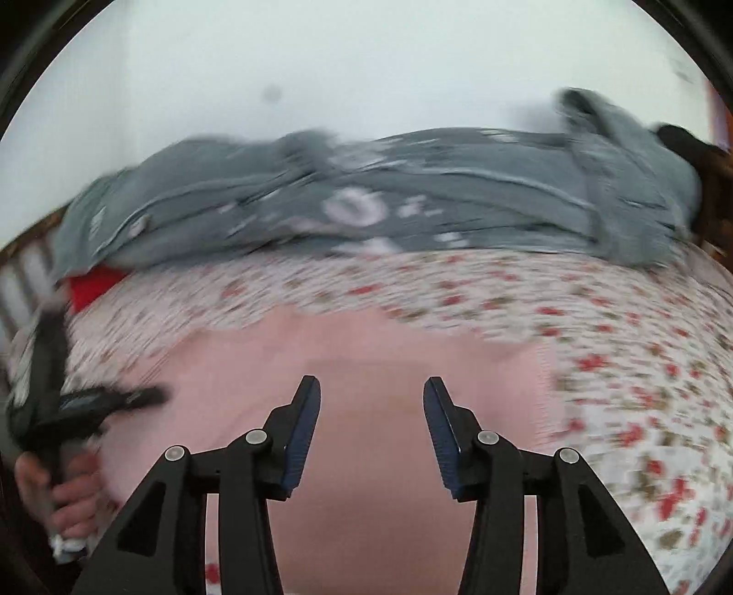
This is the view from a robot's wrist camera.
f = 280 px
The distance between the lens and point (x=378, y=467) is 164 mm.
The distance from the camera to point (x=362, y=497) comes out to 146 mm.
In this photo, of point (x=252, y=455) and point (x=312, y=398), the more distant one is point (x=312, y=398).
The estimated distance from point (x=312, y=398) to point (x=378, y=467) is 95 mm.
Seen from the camera, point (x=495, y=225) lies at a depth of 434 mm.
By my estimate, point (x=244, y=229) is 495 mm from the camera.
The z-distance from the camera to point (x=376, y=479) is 156 mm.
The estimated distance from point (x=252, y=455) to point (x=362, y=497) is 111 mm.
